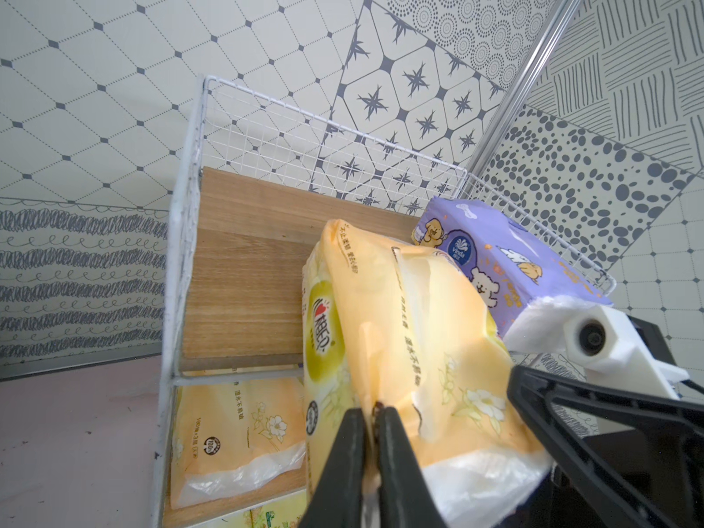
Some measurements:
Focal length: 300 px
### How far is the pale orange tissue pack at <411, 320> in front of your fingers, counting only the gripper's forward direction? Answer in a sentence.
The forward distance from the fingertips along the gripper's axis to the pale orange tissue pack at <411, 320> is 3.7cm.

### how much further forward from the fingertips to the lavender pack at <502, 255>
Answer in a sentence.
The remaining forward travel before the fingers are even with the lavender pack at <502, 255> is 12.6cm.

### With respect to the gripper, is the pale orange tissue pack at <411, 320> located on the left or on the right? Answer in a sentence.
The lateral correction needed for the pale orange tissue pack at <411, 320> is to the right.

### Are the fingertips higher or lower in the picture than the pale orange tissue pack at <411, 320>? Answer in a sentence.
The fingertips are lower in the picture.

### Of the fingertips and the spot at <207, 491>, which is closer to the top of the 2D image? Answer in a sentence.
The fingertips are closer to the top edge than the spot at <207, 491>.

